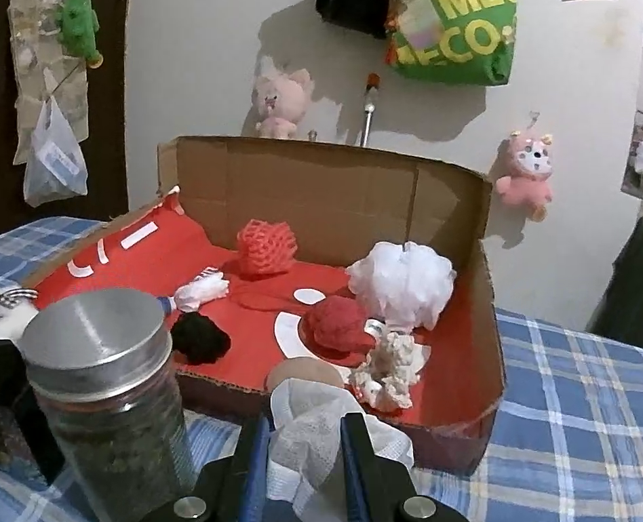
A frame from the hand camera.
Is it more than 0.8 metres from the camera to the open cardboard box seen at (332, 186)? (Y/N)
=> N.
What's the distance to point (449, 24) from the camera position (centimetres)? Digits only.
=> 87.8
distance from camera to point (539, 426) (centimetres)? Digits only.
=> 26.6
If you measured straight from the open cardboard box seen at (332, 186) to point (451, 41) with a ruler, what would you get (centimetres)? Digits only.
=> 71.9
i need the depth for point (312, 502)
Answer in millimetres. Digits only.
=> 106
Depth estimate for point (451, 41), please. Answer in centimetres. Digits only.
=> 89.6
